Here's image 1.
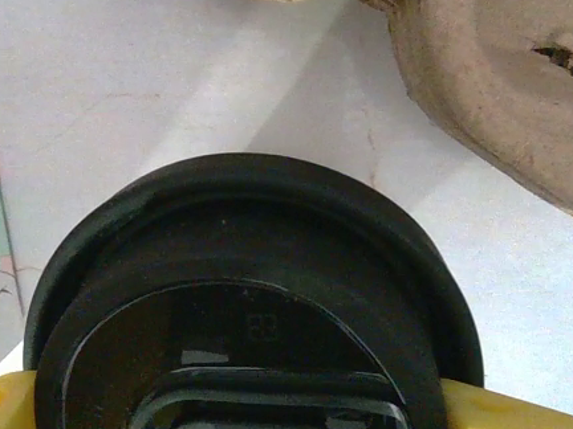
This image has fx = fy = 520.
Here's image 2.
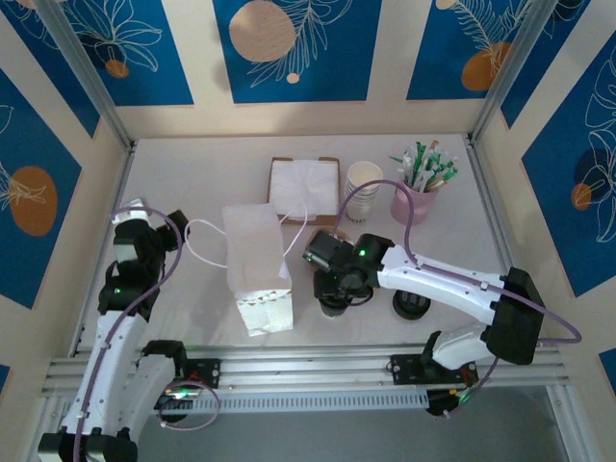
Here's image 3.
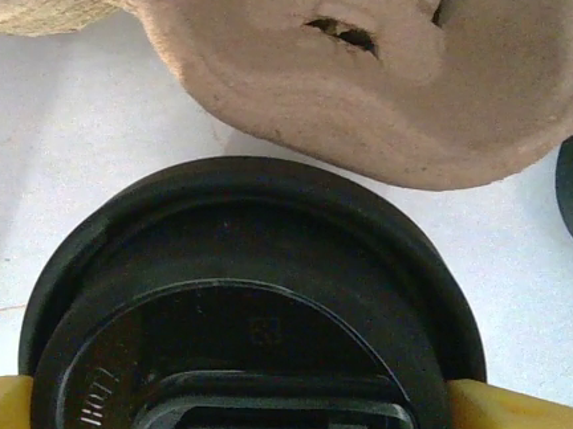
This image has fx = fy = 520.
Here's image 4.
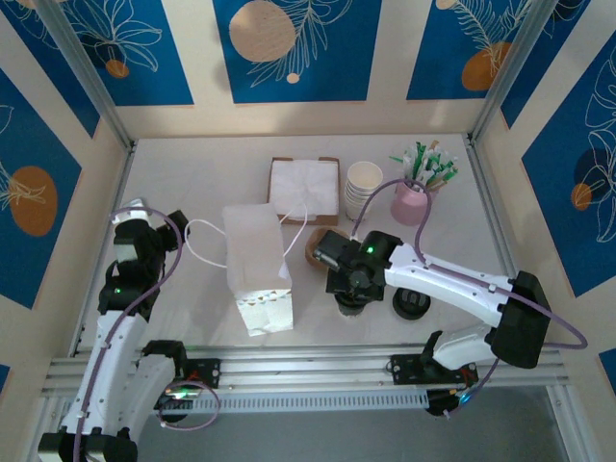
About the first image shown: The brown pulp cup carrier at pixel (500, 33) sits 5.6 in from the camera.
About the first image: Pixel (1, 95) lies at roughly 7.5 in from the camera.
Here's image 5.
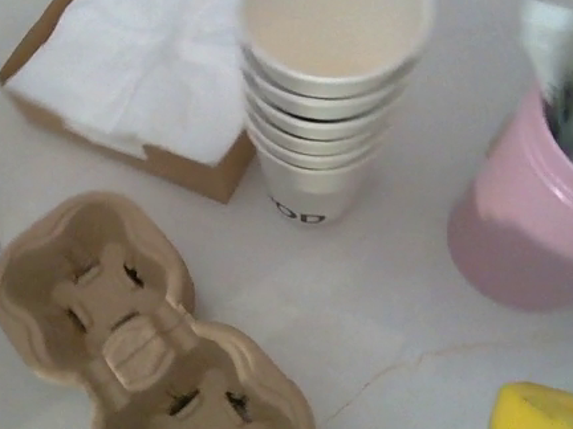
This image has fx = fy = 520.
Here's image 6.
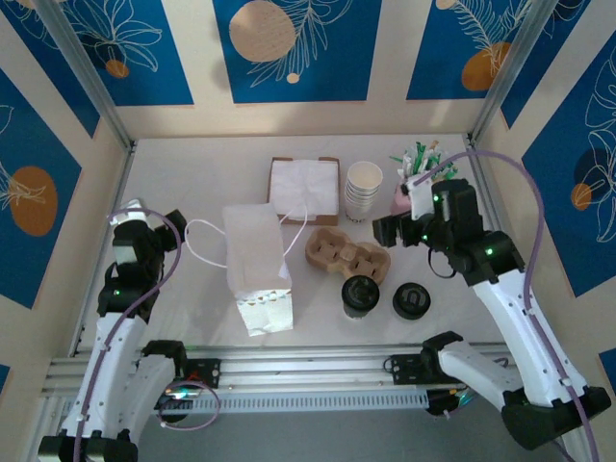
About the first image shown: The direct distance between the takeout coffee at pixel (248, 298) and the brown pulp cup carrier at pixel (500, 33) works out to 4.3 in.
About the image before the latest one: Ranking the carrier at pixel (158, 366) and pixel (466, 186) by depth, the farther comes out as pixel (466, 186).
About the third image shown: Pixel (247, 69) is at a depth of 4.4 in.
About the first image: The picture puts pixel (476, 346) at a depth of 3.7 in.
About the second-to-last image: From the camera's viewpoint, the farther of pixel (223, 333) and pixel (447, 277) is pixel (447, 277).
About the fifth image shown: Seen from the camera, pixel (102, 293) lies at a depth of 13.1 in.
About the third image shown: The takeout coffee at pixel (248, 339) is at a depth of 3.2 in.
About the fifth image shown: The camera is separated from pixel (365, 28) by 9.8 in.
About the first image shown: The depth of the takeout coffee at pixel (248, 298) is 3.0 in.
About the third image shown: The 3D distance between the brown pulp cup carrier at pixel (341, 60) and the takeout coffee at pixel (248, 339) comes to 2.9 in.
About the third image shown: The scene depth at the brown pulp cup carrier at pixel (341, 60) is 4.9 in.
